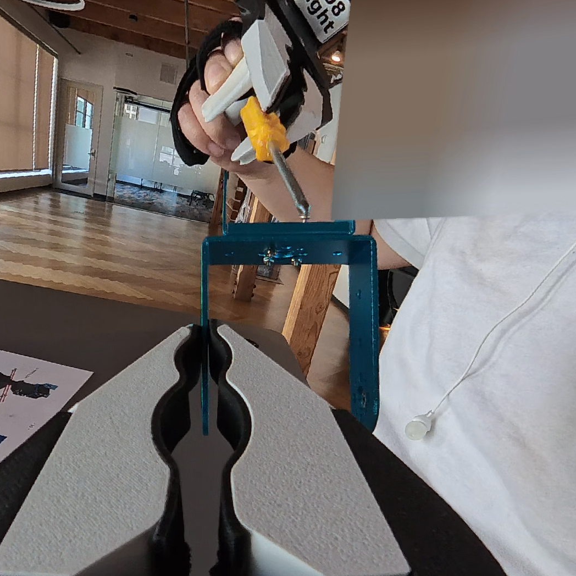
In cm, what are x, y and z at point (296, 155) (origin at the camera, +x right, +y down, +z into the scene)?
(0.1, -12.0, 46.7)

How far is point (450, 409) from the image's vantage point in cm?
29.1

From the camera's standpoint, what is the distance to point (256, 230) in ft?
0.49

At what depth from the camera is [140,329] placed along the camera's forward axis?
0.52 m

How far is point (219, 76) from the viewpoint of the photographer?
29.0 centimetres

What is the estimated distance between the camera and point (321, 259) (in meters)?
0.16

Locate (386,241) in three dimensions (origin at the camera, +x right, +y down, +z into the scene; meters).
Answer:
(0.094, -0.040, 0.503)

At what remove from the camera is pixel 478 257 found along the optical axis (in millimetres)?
340

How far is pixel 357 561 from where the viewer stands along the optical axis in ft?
0.20

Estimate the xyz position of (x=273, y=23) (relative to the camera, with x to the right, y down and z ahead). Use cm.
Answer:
(-1.4, -14.9, 29.4)

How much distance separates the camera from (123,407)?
0.09 meters

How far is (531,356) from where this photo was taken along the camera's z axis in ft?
0.88
